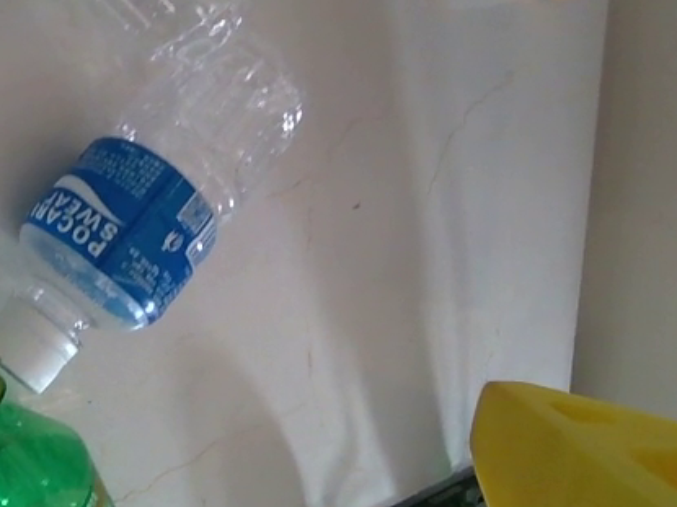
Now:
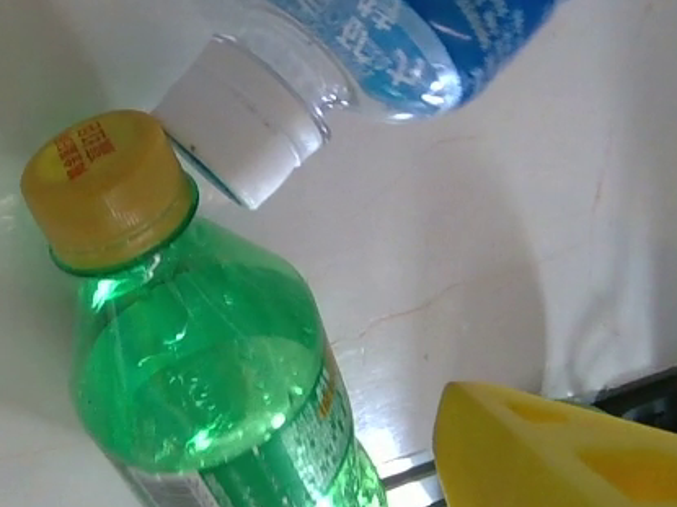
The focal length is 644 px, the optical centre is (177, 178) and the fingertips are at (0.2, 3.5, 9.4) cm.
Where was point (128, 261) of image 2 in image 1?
out of view
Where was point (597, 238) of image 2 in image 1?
[321, 396]
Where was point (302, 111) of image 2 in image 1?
[62, 334]
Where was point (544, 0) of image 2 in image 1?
[181, 265]
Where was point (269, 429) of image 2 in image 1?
out of view
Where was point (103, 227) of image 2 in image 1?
out of view
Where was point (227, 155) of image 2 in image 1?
[21, 361]
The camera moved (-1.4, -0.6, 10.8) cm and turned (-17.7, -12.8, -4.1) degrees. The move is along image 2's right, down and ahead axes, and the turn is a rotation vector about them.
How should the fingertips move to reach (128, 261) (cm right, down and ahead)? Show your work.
In image 1: out of view, so can't triangulate
Depth ≈ 11.8 cm
Right of the camera = (x − centre x) × depth ÷ focal length = (128 − 177) × 11.8 ÷ 644 = -0.9 cm
Down from the camera = (y − centre y) × depth ÷ focal length = (261 − 178) × 11.8 ÷ 644 = 1.5 cm
From the fingertips = (right, down, depth) − fingertips = (-0.9, 1.5, 11.8) − (0.2, 3.5, 9.4) = (-1.1, -2.0, 2.4) cm
Would closing now pinch that exact spot? no
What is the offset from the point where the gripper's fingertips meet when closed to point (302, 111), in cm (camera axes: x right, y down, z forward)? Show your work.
In image 1: (62, 334)
Lens distortion: small
With the camera's turn undone = (62, 334) rotated by (17.7, 12.8, 4.1) degrees = (206, 127)
Shift in x = 206 − 302 = -96 px
Pixels from centre = 206 − 177 = 29 px
Depth = (focal length × move right − pixels from centre × move ahead) ÷ shift = (644 × (-1.4) − 29 × 10.8) ÷ (-96) = (-901.6 − 313.2) ÷ (-96) = -1214.8 ÷ (-96) = 12.7 cm
Right of the camera = (x − centre x) × depth ÷ focal length = (302 − 177) × 12.7 ÷ 644 = 2.5 cm
Down from the camera = (y − centre y) × depth ÷ focal length = (111 − 178) × 12.7 ÷ 644 = -1.3 cm
From the fingertips = (right, down, depth) − fingertips = (2.5, -1.3, 12.7) − (0.2, 3.5, 9.4) = (2.3, -4.8, 3.3) cm
Would closing now pinch that exact spot? no
